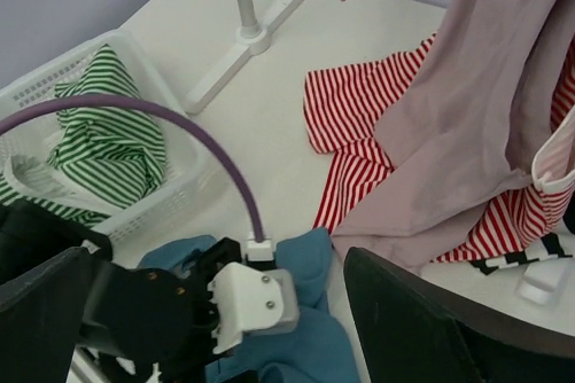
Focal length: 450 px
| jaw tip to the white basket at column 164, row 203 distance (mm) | 402 |
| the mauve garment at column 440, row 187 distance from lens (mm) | 466 |
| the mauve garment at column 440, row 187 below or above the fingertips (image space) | above |
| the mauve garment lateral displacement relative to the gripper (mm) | right 230 |
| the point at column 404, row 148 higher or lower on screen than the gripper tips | higher |
